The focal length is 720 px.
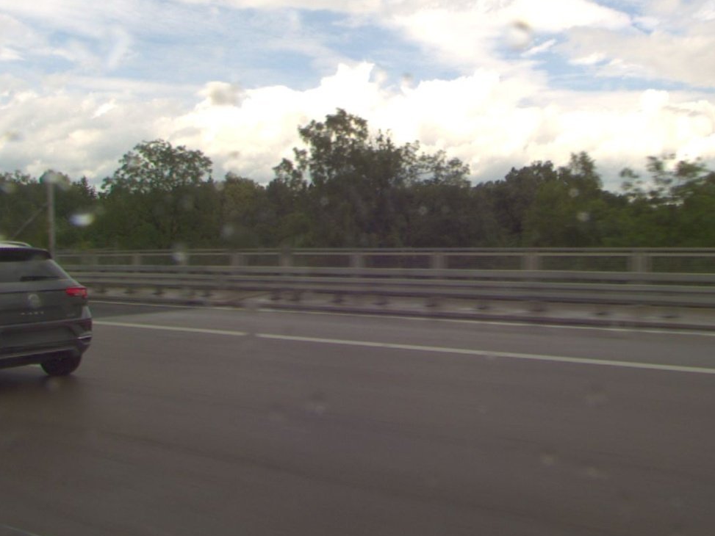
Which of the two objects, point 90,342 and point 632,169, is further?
point 632,169

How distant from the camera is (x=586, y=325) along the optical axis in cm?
1371

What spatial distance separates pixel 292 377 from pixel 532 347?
3.94 m

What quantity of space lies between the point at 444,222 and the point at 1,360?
62.3 meters

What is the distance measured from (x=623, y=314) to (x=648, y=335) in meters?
2.32

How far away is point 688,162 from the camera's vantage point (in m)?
35.6

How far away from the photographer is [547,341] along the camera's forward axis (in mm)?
11214

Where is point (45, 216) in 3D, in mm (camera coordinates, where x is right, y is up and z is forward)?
(-12236, 1988, 29195)

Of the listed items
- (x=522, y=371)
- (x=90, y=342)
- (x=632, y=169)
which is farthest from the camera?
(x=632, y=169)

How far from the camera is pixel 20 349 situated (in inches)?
259

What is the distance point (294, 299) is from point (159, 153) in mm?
58552

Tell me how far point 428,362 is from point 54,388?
14.6 ft

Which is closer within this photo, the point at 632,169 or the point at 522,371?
the point at 522,371

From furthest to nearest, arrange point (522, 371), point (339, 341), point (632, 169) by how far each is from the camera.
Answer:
point (632, 169), point (339, 341), point (522, 371)

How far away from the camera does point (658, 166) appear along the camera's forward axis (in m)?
36.1

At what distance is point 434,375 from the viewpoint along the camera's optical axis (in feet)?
27.6

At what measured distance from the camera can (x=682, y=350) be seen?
10.4 m

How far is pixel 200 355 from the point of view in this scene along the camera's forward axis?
10.1 metres

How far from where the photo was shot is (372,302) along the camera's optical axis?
17.5m

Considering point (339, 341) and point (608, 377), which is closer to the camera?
point (608, 377)

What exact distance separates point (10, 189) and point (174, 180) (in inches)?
1680

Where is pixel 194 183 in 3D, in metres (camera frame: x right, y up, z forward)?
(-16.72, 8.38, 75.31)

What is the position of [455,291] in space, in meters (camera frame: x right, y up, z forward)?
(2.20, -0.50, 16.05)
